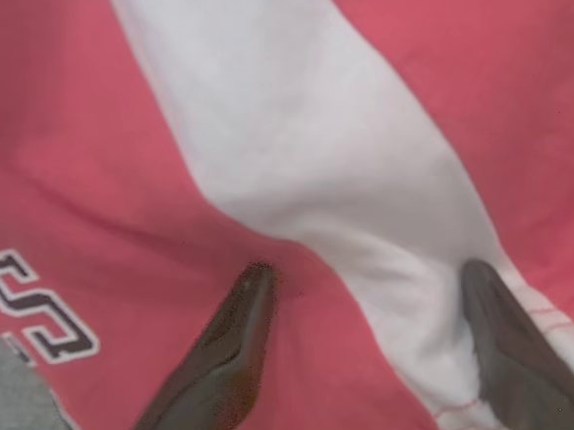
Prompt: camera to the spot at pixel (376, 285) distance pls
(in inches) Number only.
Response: 3.5

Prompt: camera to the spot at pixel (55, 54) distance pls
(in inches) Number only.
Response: 4.0

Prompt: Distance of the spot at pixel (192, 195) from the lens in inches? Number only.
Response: 3.4

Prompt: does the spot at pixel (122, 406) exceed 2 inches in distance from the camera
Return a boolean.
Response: True

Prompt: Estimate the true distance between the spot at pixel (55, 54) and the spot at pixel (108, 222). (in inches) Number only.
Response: 1.4

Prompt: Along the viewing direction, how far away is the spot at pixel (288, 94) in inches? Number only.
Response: 3.2

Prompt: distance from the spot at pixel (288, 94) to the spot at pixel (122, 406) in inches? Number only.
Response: 2.7

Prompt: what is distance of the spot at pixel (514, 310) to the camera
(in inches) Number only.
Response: 3.1

